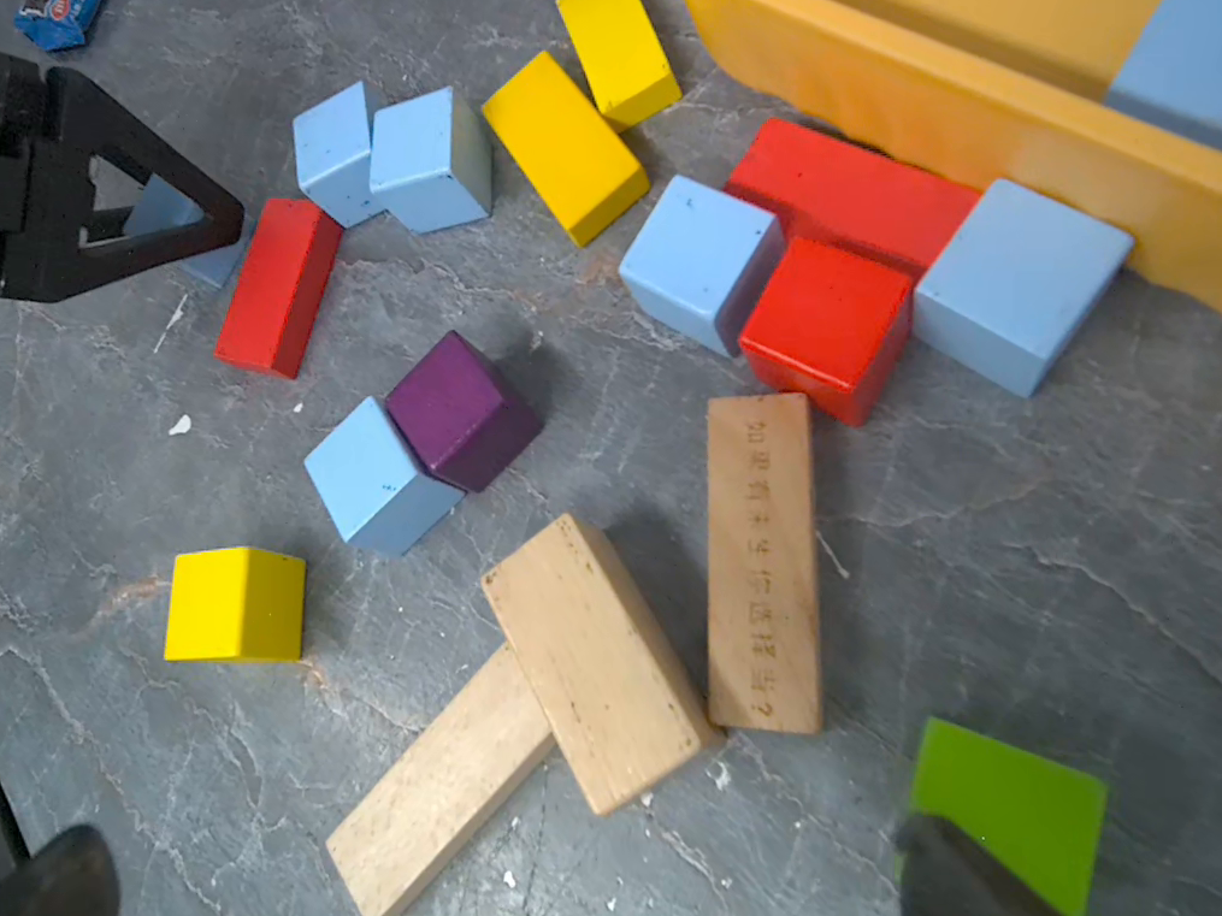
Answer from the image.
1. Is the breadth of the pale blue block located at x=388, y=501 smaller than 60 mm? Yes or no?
Yes.
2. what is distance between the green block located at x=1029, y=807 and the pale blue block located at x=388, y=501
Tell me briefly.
Just about 157 mm.
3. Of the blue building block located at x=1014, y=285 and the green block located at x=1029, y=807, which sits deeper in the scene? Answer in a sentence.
My answer is the blue building block.
